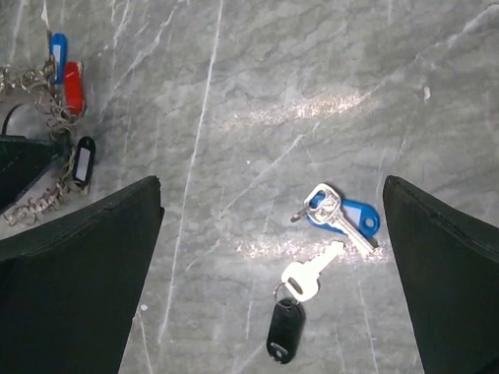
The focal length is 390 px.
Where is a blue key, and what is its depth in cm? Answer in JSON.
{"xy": [59, 40], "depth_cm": 36.5}
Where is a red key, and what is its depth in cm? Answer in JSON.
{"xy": [73, 86], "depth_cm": 35.6}
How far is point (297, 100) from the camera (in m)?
0.259
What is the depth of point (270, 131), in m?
0.270
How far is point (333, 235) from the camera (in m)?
0.253
